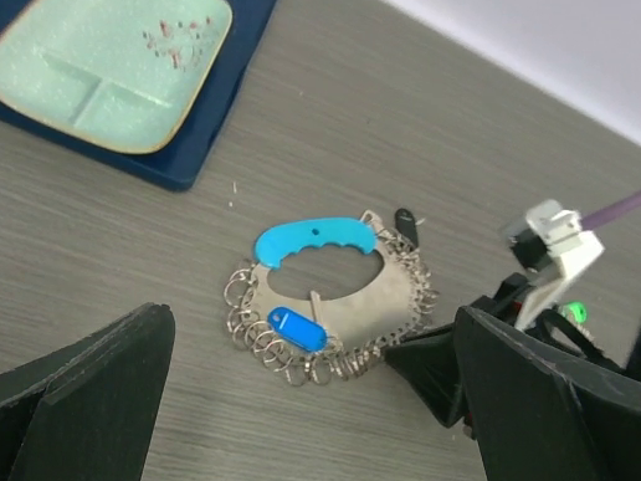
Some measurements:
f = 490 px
The light-blue grip near <282, 240> lies ahead of the gripper tips, along the gripper axis, by 0.186 metres.
Relative to the jaws, the side-to-side position of the light-blue grip near <282, 240> is 0.029 metres to the left.
